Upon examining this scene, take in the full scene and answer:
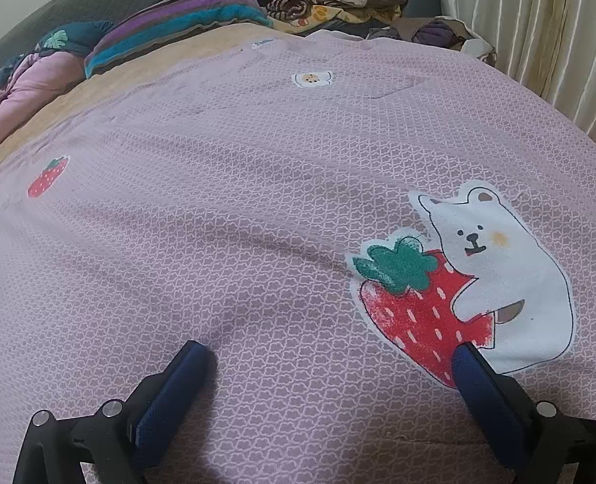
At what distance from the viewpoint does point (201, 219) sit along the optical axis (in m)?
0.13

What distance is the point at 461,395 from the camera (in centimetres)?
7.2

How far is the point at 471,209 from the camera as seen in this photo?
0.11 m

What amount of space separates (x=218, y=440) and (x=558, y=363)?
116 mm

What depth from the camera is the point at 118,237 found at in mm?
131

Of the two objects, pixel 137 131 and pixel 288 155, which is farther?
pixel 137 131

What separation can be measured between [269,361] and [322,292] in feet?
0.10

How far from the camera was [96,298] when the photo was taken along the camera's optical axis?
109 mm

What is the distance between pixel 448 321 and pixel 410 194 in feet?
0.19

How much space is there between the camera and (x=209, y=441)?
0.235 feet

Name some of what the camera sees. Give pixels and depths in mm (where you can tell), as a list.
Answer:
- strawberry [422,317]: 90 mm
- cream curtain [575,41]

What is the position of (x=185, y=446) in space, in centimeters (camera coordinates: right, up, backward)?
(-3.6, -6.1, -7.1)

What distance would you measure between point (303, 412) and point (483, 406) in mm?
52

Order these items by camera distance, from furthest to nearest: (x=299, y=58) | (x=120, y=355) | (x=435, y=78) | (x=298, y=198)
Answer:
(x=299, y=58)
(x=435, y=78)
(x=298, y=198)
(x=120, y=355)

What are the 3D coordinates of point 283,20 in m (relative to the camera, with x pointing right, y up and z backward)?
(-0.093, 0.972, -1.043)

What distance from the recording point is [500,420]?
5.4 centimetres

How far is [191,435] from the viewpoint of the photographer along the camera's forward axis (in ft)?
0.24

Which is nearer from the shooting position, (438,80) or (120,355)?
(120,355)
